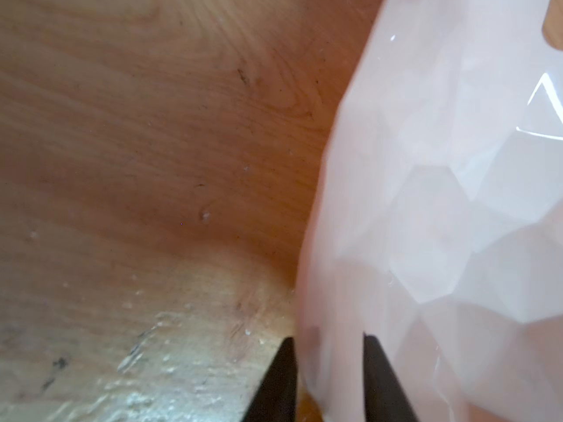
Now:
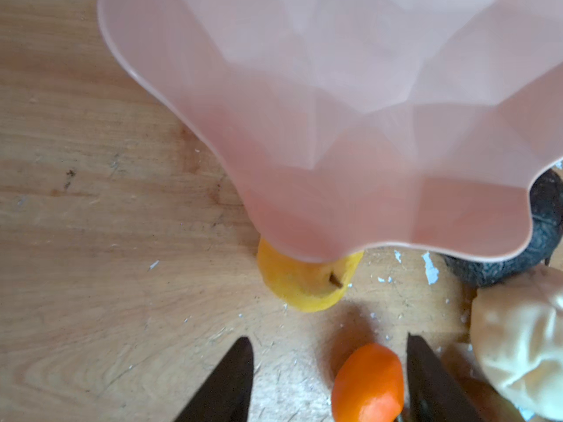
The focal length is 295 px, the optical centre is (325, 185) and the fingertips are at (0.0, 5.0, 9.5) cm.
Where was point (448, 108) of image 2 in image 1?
[486, 314]
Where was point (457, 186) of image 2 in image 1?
out of view
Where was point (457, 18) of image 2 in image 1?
[507, 222]
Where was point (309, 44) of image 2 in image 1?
[391, 220]
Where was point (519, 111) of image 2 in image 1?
[543, 341]
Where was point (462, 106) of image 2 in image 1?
[496, 315]
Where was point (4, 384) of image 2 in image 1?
out of view
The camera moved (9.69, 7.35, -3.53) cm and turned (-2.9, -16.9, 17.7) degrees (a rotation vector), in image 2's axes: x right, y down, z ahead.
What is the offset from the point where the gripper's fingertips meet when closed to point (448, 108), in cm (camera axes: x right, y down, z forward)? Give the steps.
In image 1: (486, 314)
Lens distortion: small
With the camera's turn undone = (486, 314) rotated by (2.9, 16.9, -17.7) degrees = (661, 245)
Disparity in x = 661 − 448 = 213 px
Pixels from centre = 661 − 325 = 336 px
Depth = (focal length × move right − pixels from centre × move ahead) / disparity = (295 × 9.69 − 336 × (-3.53)) / 213 = (2858.55 − (-1186.08)) / 213 = 4044.63 / 213 = 19.0 cm
Right of the camera ≈ 8.0 cm
Down from the camera ≈ -4.6 cm
Offset = (right, down, depth) − fingertips = (8.0, -4.6, 19.0) − (0.0, 5.0, 9.5) = (8.0, -9.6, 9.5) cm
Between the fingers? no
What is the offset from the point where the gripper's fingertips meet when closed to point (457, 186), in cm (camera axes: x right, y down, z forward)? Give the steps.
In image 1: out of view, so can't triangulate
Depth ≈ 16.0 cm
Right of the camera = (x − centre x) × depth / focal length = (457 − 325) × 16.0 / 295 = 7.2 cm
Down from the camera = (y − centre y) × depth / focal length = (186 − 185) × 16.0 / 295 = 0.1 cm
Offset = (right, down, depth) − fingertips = (7.2, 0.1, 16.0) − (0.0, 5.0, 9.5) = (7.2, -4.9, 6.5) cm
Between the fingers? no
